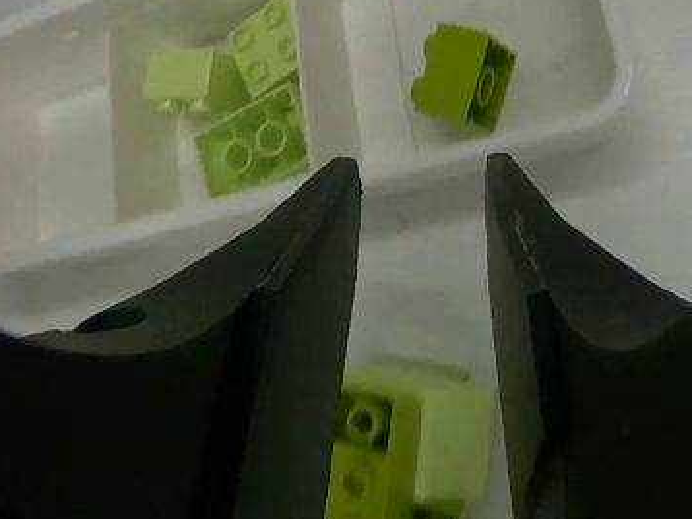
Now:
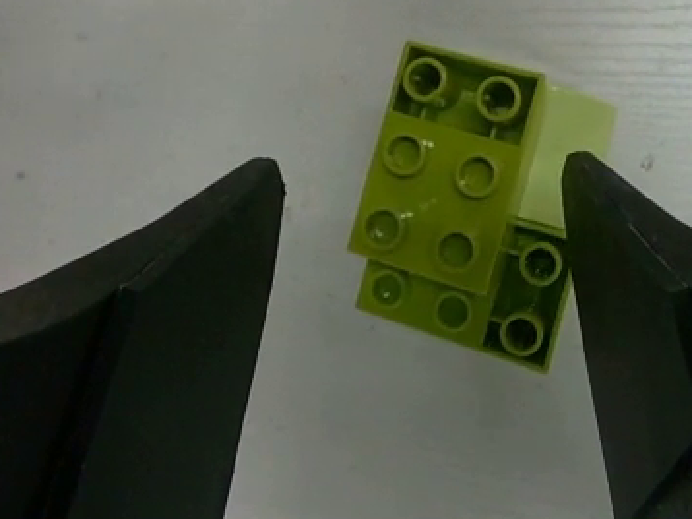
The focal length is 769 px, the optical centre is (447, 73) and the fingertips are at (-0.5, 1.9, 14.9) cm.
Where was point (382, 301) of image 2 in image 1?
out of view
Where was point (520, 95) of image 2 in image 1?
[383, 415]
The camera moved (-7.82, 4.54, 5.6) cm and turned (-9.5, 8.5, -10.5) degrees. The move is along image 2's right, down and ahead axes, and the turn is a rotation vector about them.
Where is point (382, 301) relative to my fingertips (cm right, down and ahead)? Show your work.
In image 1: out of view, so can't triangulate
Depth by eye ≈ 17.7 cm
Right of the camera = (x − centre x) × depth ÷ focal length = (382 − 447) × 17.7 ÷ 769 = -1.5 cm
Down from the camera = (y − centre y) × depth ÷ focal length = (301 − 73) × 17.7 ÷ 769 = 5.2 cm
Offset = (right, down, depth) − fingertips = (-1.5, 5.2, 17.7) − (-0.5, 1.9, 14.9) = (-1.0, 3.3, 2.8) cm
Is that point where the fingertips would close? no
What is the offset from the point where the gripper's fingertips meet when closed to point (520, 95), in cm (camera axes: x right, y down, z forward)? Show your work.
In image 1: (383, 415)
Lens distortion: small
Corrected for the turn = (383, 415) rotated by (9.5, -8.5, 10.5) degrees = (224, 253)
Disparity in x = 224 − 520 = -296 px
Pixels from centre = 224 − 447 = -223 px
Depth = (focal length × move right − pixels from centre × move ahead) ÷ disparity = (769 × (-7.82) − (-223) × 5.6) ÷ (-296) = (-6013.58 − (-1248.8)) ÷ (-296) = -4764.78 ÷ (-296) = 16.1 cm
Right of the camera = (x − centre x) × depth ÷ focal length = (520 − 447) × 16.1 ÷ 769 = 1.5 cm
Down from the camera = (y − centre y) × depth ÷ focal length = (95 − 73) × 16.1 ÷ 769 = 0.5 cm
Offset = (right, down, depth) − fingertips = (1.5, 0.5, 16.1) − (-0.5, 1.9, 14.9) = (2.0, -1.4, 1.2) cm
Is that point where the fingertips would close? no
